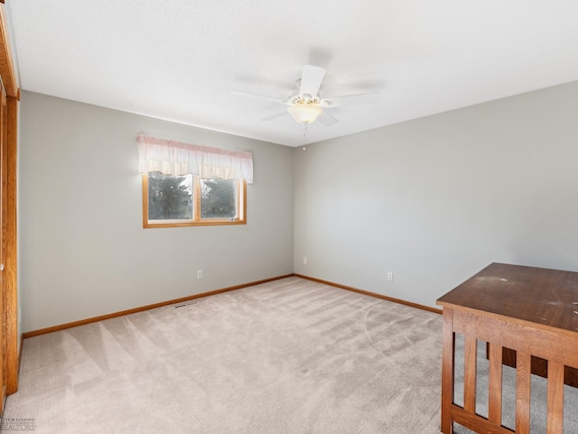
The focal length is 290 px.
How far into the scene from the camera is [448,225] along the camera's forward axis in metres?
3.36

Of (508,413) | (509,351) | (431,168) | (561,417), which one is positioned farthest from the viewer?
(431,168)

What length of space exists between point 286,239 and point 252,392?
11.1 ft

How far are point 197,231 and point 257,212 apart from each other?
1.08 metres

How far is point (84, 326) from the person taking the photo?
3188 mm

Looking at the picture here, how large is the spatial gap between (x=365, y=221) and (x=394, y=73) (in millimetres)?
2236

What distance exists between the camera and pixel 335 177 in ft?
15.2

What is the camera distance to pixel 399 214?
12.5 ft

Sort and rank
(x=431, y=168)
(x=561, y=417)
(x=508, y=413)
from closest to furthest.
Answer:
1. (x=561, y=417)
2. (x=508, y=413)
3. (x=431, y=168)

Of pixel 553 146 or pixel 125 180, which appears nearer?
pixel 553 146

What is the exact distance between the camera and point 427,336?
9.21ft

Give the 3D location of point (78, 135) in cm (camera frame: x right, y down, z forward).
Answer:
(-227, -88, 321)

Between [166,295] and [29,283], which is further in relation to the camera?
[166,295]

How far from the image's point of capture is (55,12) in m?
1.77

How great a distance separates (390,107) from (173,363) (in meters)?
3.35

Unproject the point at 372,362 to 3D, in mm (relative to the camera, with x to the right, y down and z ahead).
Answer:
(707, 1222, 2380)

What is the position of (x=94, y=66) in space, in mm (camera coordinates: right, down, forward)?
(-1575, -1226, 2405)

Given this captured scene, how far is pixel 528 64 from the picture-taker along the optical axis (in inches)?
88.0

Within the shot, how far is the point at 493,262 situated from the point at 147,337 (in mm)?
3667

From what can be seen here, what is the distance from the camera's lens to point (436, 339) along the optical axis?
2.74 metres

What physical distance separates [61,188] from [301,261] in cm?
360

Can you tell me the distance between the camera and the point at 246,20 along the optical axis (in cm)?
179
